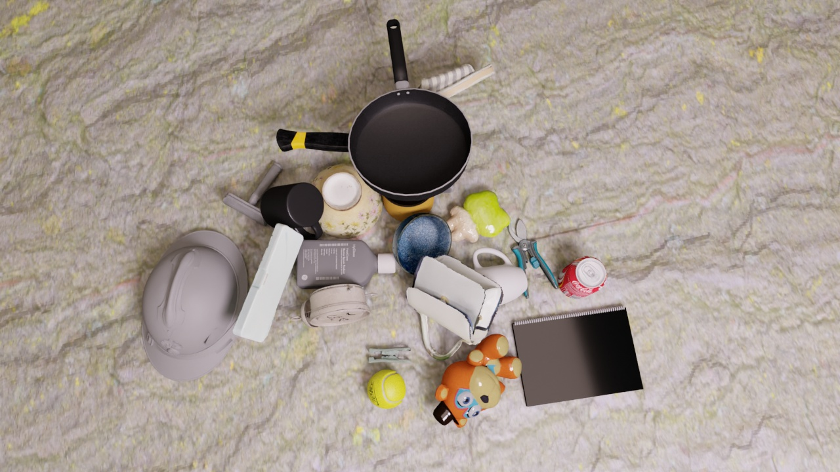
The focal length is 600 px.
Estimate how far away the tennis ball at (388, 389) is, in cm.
102.5
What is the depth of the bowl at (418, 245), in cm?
107.8
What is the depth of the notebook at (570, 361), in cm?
106.6
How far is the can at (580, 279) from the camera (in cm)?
105.1
